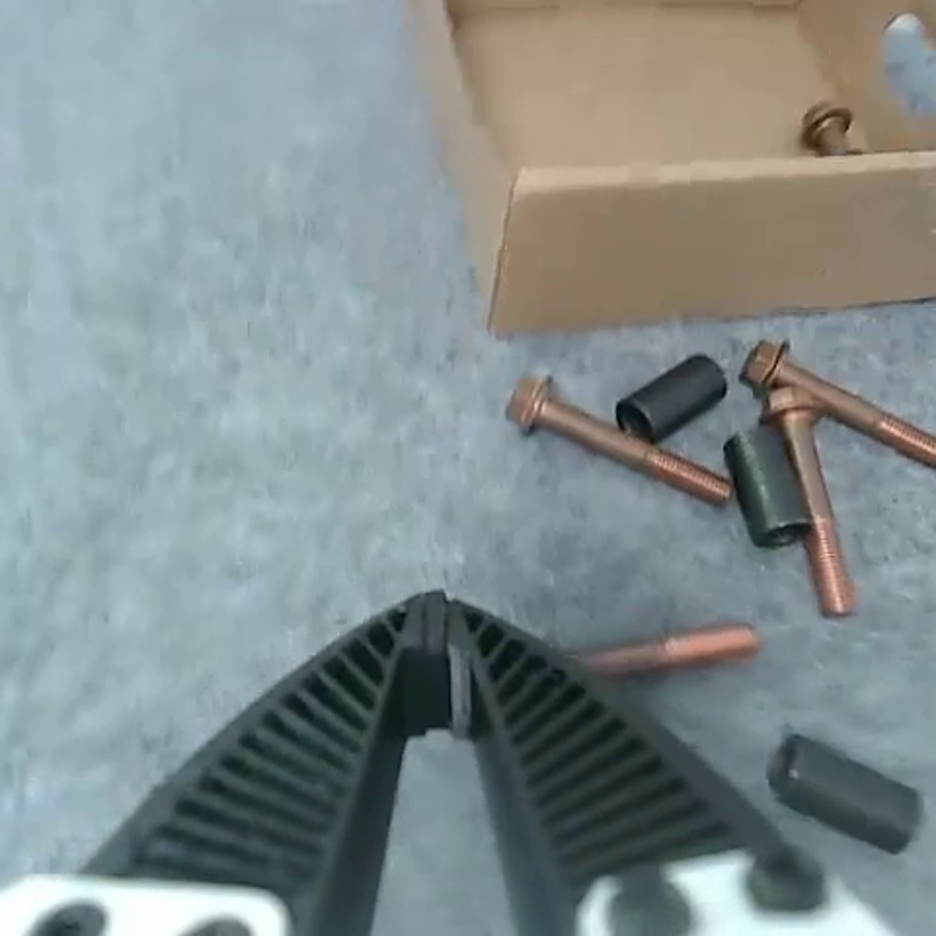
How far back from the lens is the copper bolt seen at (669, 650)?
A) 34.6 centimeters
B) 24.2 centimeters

B

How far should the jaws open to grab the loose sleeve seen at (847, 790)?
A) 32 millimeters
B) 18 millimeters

B

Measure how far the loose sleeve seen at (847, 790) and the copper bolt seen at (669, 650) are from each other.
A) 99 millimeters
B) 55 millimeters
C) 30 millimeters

B

